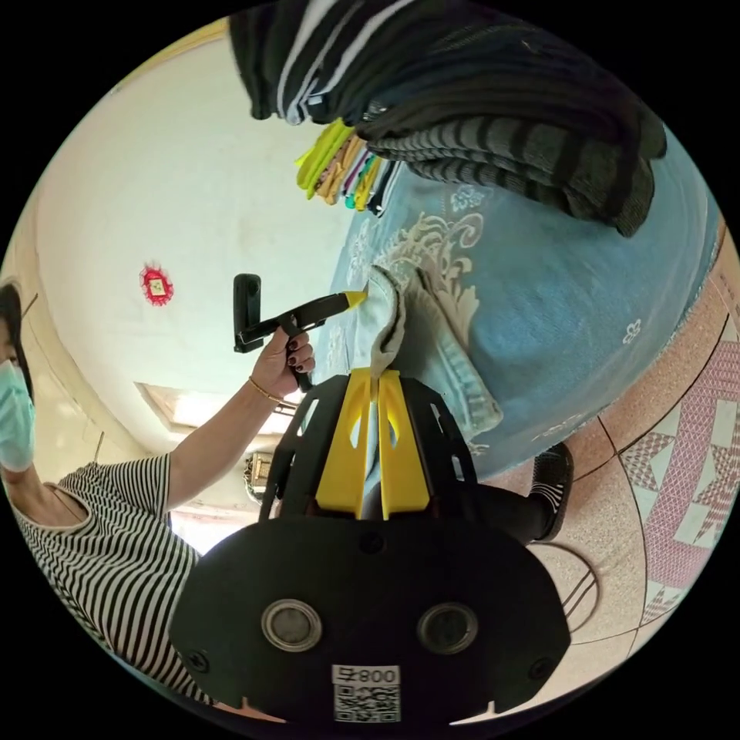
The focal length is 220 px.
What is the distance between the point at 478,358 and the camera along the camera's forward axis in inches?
7.00

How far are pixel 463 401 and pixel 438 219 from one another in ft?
0.79

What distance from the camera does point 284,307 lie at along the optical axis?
1.16m

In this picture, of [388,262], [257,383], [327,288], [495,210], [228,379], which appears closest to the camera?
[495,210]

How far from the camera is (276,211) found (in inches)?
29.60

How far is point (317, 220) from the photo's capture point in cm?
83.4

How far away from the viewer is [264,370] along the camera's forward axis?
0.30m

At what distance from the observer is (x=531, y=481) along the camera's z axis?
54.2cm

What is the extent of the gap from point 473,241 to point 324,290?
108.2 centimetres

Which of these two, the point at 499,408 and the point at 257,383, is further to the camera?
the point at 257,383

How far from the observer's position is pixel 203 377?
4.883 ft

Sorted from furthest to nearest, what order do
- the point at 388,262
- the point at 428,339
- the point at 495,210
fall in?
the point at 388,262 → the point at 428,339 → the point at 495,210

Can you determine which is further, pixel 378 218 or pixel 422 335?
pixel 378 218

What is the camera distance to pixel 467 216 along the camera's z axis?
183 millimetres

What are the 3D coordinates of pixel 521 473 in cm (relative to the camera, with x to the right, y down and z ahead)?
(50.8, 33.3, 59.4)

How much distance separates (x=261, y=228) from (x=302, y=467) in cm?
113.1

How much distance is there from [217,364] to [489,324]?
5.803 feet

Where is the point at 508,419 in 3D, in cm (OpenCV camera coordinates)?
(12.9, 4.1, 18.1)

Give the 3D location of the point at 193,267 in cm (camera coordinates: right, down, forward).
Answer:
(-94.3, -56.6, 81.5)

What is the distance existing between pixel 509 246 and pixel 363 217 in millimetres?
728

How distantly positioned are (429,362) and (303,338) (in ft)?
0.60

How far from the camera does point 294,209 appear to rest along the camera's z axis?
76.5cm

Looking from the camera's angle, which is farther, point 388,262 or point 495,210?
point 388,262
